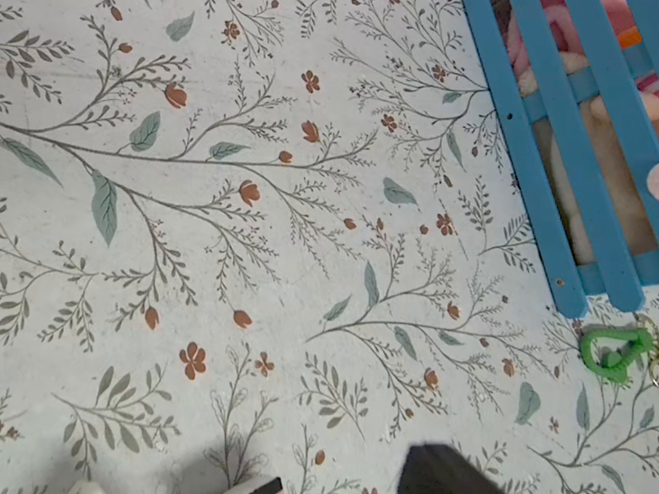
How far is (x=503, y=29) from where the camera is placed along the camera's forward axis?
56.5 cm

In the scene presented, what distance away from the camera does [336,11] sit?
0.47 m

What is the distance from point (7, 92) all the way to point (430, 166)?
32.7 centimetres

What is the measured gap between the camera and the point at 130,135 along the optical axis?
319 millimetres

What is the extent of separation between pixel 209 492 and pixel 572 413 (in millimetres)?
305

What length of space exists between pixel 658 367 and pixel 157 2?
50.8cm

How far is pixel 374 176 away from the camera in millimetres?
442

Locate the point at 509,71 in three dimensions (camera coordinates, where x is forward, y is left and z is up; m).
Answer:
(0.550, -0.152, 0.150)

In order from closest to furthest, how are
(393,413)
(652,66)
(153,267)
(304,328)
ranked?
1. (153,267)
2. (304,328)
3. (393,413)
4. (652,66)

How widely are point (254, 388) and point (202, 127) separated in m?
0.15

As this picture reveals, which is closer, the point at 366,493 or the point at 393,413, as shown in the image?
the point at 366,493

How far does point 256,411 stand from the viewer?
334 mm

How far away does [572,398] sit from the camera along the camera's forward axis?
511 mm

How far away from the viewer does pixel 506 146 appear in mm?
555

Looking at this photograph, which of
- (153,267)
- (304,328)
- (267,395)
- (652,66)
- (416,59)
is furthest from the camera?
(416,59)

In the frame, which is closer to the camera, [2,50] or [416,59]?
[2,50]

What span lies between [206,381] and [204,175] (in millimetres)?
114

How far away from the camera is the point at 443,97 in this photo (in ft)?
1.70

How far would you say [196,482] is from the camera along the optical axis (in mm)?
304

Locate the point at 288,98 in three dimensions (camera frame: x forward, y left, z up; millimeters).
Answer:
(407, 31, 101)

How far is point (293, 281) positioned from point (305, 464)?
0.10 m

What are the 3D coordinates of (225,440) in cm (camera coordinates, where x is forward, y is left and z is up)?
(31.9, 5.8, -9.7)

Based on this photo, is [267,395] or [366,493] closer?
[267,395]
